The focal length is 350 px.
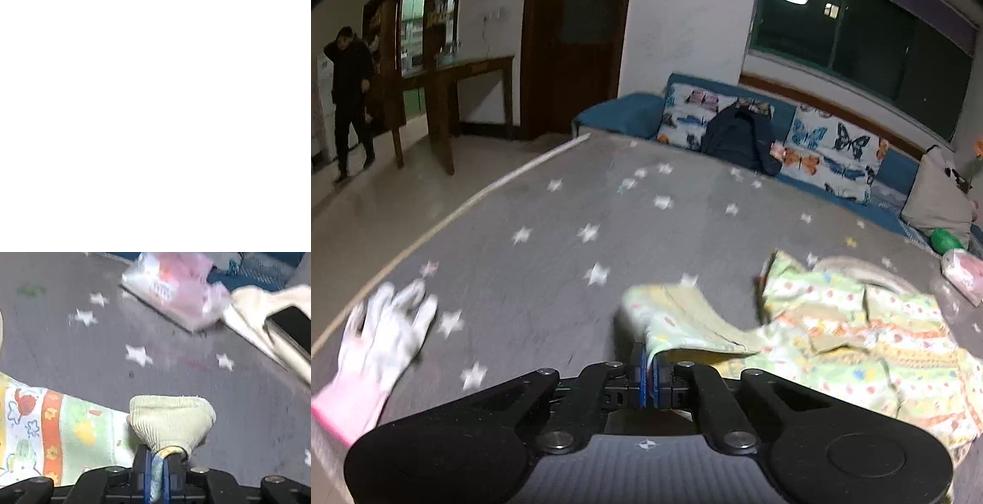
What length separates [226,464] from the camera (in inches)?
10.07

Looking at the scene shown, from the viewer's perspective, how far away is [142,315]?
386mm

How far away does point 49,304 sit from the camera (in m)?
0.347

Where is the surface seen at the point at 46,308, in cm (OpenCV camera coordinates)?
(-11.3, -7.2, 34.1)

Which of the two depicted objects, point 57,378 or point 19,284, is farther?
point 19,284

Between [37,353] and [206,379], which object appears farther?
[206,379]

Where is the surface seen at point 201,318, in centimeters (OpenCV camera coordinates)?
(5.1, -6.6, 37.9)

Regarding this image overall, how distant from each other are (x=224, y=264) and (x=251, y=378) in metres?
1.353

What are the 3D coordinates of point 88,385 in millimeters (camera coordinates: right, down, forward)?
(-53, 6, 275)

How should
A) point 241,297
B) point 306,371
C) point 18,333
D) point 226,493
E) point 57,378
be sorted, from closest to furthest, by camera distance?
point 226,493 → point 57,378 → point 18,333 → point 306,371 → point 241,297

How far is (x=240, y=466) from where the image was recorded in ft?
0.846

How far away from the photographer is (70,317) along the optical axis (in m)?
0.341

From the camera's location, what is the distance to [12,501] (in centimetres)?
8.0

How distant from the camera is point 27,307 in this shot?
332 mm

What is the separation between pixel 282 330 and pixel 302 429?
0.494ft

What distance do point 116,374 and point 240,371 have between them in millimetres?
139

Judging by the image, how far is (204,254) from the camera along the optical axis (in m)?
1.559

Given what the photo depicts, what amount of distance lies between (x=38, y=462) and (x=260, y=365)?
0.923 feet

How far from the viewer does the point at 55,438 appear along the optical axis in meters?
0.180

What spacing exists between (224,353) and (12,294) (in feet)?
0.792

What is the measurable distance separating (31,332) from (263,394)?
236 mm

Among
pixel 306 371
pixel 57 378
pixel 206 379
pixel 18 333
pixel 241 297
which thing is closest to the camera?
pixel 57 378

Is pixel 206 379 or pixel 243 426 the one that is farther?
pixel 206 379
